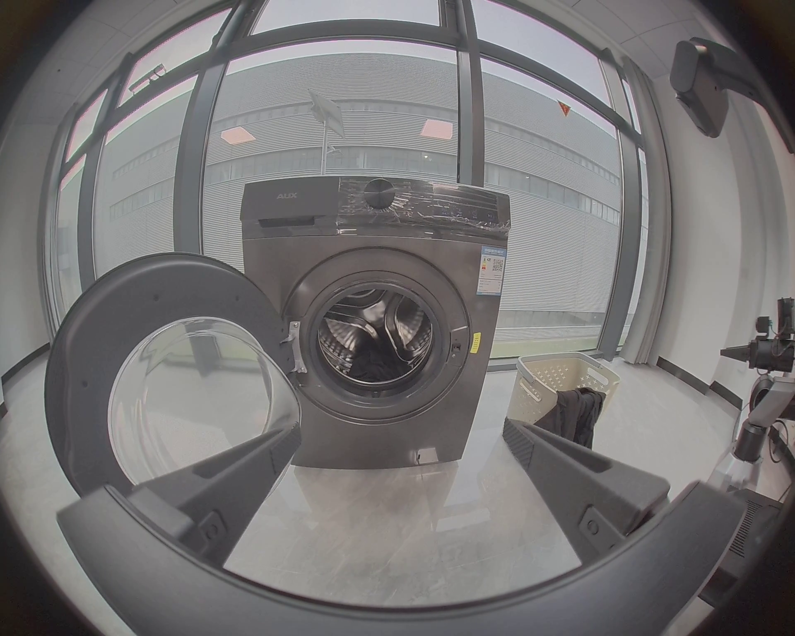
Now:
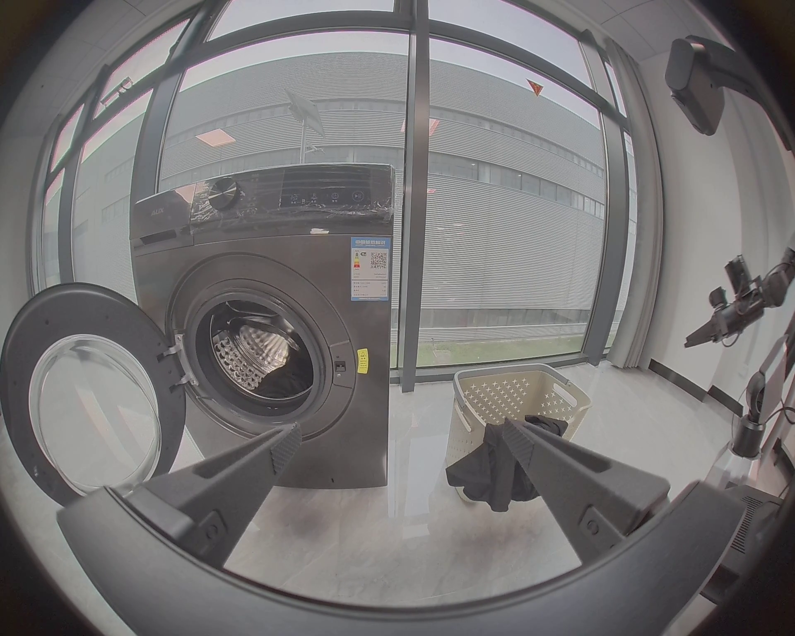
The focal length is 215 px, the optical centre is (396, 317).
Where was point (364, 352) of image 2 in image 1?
[478, 335]
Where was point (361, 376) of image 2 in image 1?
[471, 356]
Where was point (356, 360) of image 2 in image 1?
[470, 342]
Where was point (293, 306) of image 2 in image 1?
[428, 297]
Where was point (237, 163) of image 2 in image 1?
[295, 160]
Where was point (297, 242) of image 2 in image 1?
[442, 245]
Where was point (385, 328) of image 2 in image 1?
[494, 318]
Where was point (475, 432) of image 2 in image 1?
[544, 400]
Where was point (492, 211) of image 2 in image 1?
[528, 221]
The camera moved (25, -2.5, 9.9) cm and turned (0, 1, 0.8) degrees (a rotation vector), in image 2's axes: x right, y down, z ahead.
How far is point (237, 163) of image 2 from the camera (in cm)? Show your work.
In image 1: (295, 160)
Lens distortion: too large to triangulate
Depth by eye ≈ 75.0 cm
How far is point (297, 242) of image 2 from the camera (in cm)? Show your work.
In image 1: (442, 245)
Lens distortion: too large to triangulate
Depth by eye ≈ 32.9 cm
